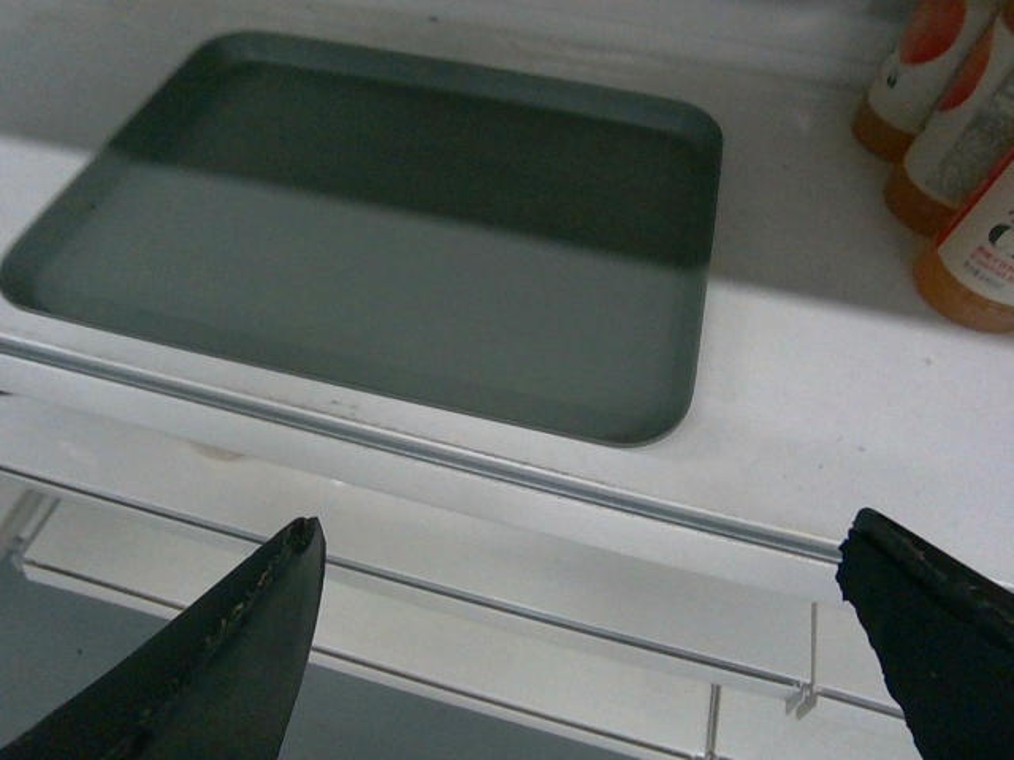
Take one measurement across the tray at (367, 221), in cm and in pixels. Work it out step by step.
Real size: about 34.9 cm
Endpoints: (85, 168), (703, 284)
Size in the image = sqrt((703 - 85)^2 + (284 - 168)^2) = 629 px
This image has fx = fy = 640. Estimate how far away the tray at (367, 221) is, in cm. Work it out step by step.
Distance = focal length * real size / size in the image = 640 * 34.9 / 629 = 35.5 cm
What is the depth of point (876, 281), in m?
0.334
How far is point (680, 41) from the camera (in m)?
0.427
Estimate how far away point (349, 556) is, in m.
0.543
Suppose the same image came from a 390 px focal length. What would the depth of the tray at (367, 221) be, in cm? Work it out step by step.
Distance = focal length * real size / size in the image = 390 * 34.9 / 629 = 21.6 cm
